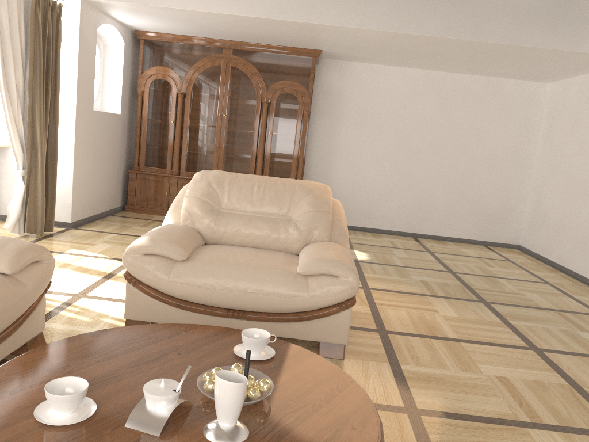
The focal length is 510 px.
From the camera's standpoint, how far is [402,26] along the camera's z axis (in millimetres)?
4934

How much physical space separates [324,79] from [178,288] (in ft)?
16.2

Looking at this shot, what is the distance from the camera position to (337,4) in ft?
16.1

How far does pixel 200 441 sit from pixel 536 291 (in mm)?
4402

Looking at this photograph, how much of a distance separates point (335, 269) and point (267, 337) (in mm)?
957

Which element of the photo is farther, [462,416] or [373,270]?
[373,270]

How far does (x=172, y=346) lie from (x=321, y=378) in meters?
0.54

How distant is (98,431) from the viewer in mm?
1267

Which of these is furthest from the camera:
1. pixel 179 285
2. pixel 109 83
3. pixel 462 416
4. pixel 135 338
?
pixel 109 83

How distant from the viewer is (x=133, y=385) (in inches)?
59.4

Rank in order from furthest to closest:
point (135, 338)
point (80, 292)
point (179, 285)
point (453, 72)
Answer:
1. point (453, 72)
2. point (80, 292)
3. point (179, 285)
4. point (135, 338)

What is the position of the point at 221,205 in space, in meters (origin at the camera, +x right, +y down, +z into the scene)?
(-0.47, -0.10, 3.32)

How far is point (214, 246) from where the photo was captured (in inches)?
122

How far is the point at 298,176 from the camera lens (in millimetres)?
6596

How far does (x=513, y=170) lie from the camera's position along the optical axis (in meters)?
7.07

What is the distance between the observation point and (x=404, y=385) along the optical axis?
8.46 ft

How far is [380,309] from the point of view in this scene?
12.4ft

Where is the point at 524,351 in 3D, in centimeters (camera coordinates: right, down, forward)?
(146, 83, 325)

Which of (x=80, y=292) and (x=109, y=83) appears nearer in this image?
(x=80, y=292)

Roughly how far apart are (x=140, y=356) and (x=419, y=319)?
2.42 metres

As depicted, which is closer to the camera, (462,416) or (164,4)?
(462,416)

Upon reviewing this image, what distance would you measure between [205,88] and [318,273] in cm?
442

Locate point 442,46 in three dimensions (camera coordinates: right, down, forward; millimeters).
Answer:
(1554, -1833, 5374)
